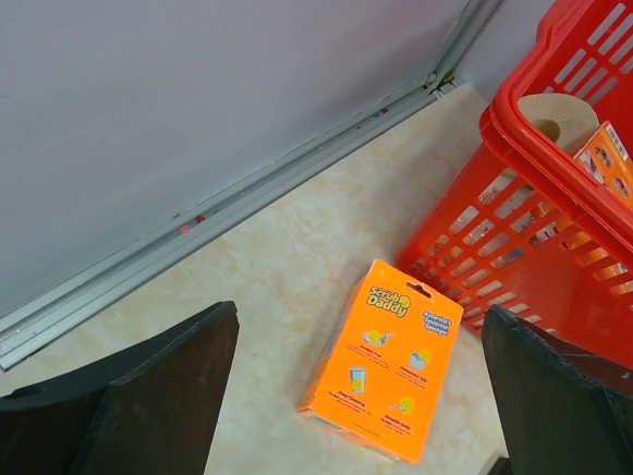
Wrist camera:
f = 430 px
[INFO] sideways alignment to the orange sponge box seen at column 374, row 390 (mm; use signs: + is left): -15
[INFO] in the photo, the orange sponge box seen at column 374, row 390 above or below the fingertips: below
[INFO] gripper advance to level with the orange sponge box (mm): 64
